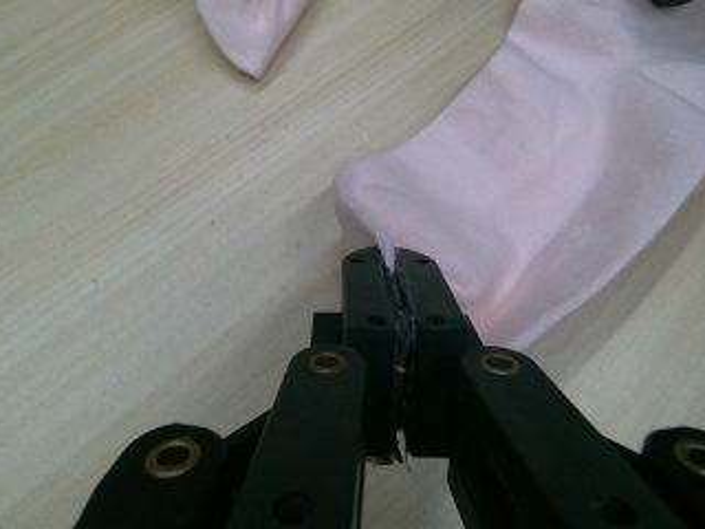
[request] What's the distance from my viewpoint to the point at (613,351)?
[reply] Approximately 12.7 cm
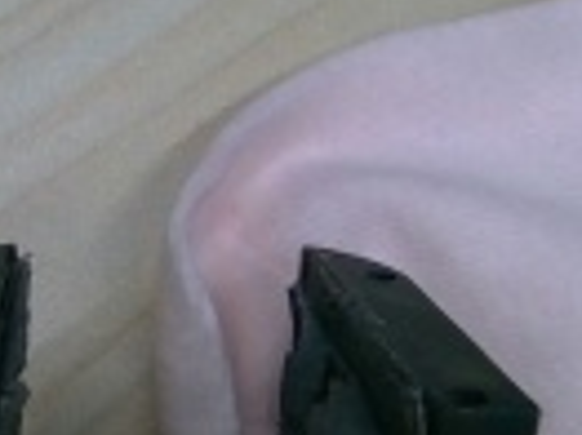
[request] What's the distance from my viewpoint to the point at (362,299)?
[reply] Approximately 9.2 cm
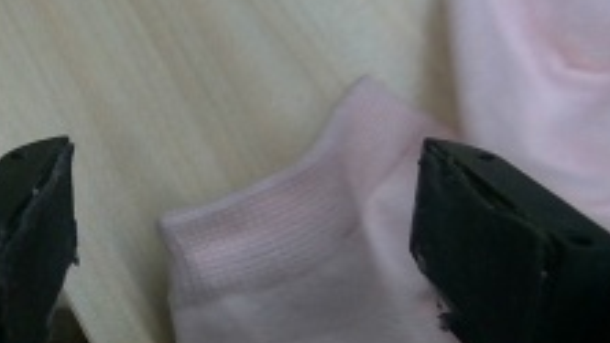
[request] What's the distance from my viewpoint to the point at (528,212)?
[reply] Approximately 7.6 cm
